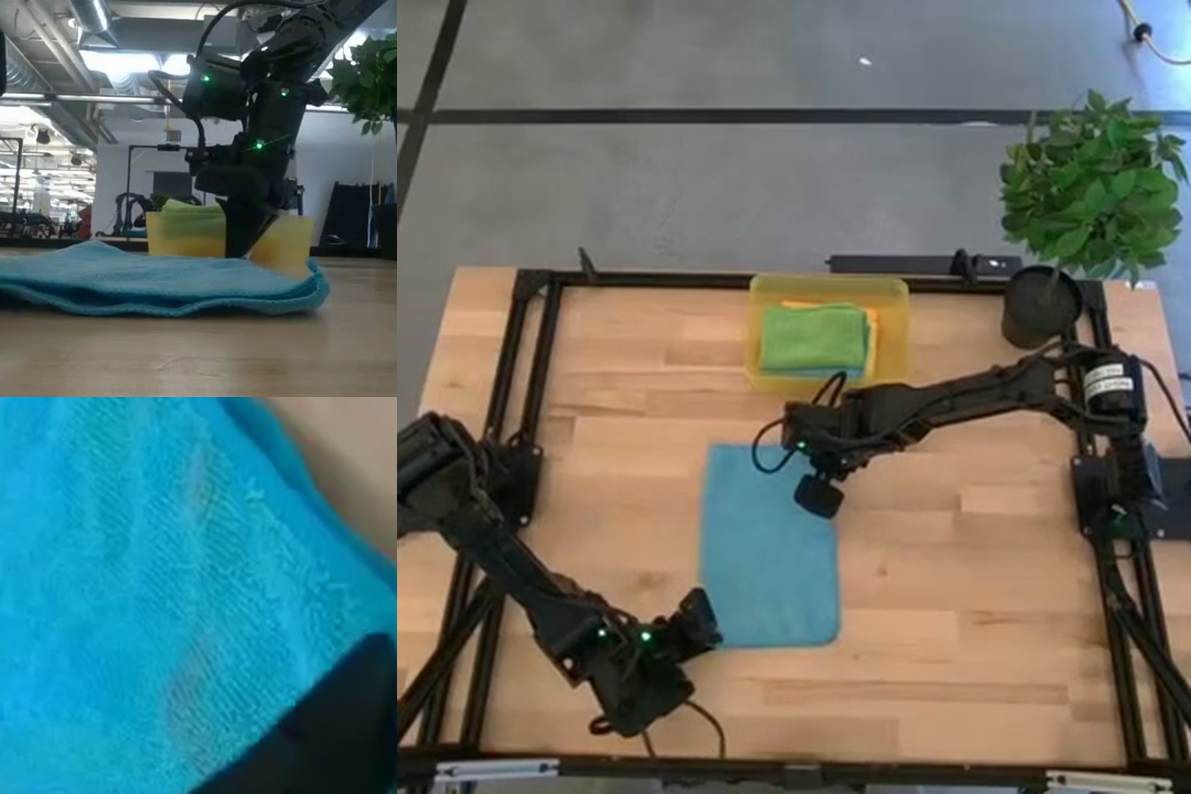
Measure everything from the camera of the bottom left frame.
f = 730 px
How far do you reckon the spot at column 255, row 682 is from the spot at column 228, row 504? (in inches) 1.4 in.
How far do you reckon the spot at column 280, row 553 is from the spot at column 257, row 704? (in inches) 1.1 in.
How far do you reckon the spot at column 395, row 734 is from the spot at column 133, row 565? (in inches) 3.7 in.
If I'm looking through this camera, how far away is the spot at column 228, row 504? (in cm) 14.5 cm.
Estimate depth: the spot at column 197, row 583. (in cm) 15.5 cm.
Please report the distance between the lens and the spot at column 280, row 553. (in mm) 133 mm.
